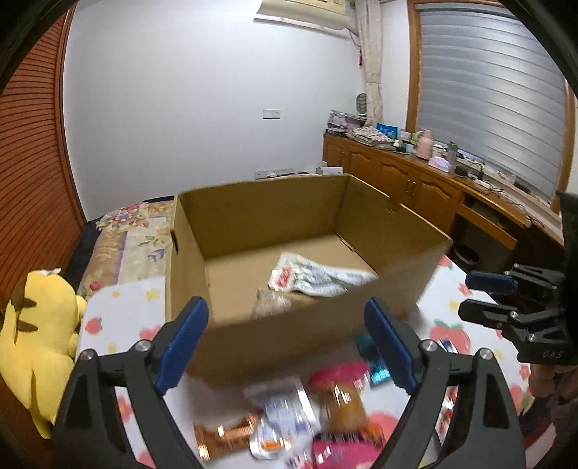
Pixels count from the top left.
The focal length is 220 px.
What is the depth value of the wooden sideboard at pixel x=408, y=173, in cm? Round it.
136
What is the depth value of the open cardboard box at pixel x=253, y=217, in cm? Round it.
36
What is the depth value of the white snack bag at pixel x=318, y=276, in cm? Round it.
33
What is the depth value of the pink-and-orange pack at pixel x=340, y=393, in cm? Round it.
16
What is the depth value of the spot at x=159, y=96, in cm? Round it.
131
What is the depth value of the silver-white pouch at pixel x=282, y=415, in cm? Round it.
16
